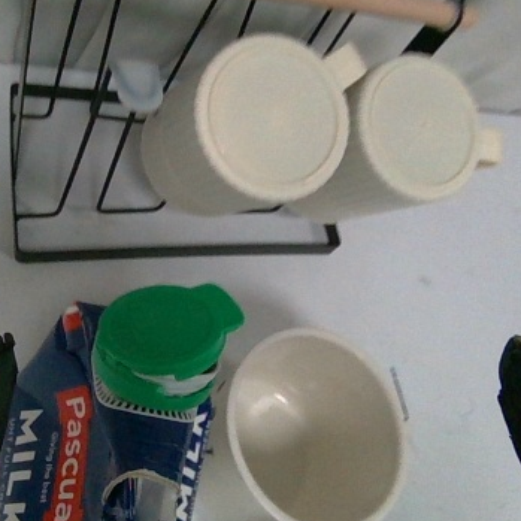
In the left-right direction, the green cap is displaced from the claw by 16 mm left.
In the left-right direction, the small white mug near [417, 147] is displaced from the claw by 99 mm right.
